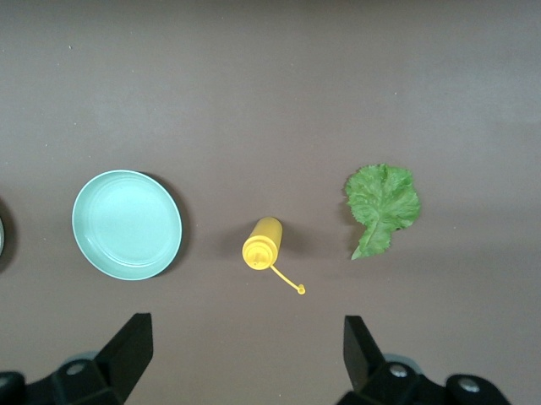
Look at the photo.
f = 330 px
Query: How much farther forward along the gripper's pointing direction is the leaf than the fingertips? Measure in mm.
Result: The approach-axis offset between the TCP and the leaf is 378 millimeters.
Query: Tell me the horizontal and vertical moves to align the end effector with the leaf. Measure in mm.
Result: In the plane at right angles to the fingers, the tool must move to align with the leaf by 199 millimeters to the right and 18 millimeters up.
Query: Is the yellow squeeze bottle within 40 millimeters of the gripper's line of approach? Answer yes or no.
Result: yes
Query: how far do the fingers have to go forward to get to the yellow squeeze bottle
Measure in mm.
Result: Along where the gripper points, the separation between its tips and the yellow squeeze bottle is 263 millimeters.
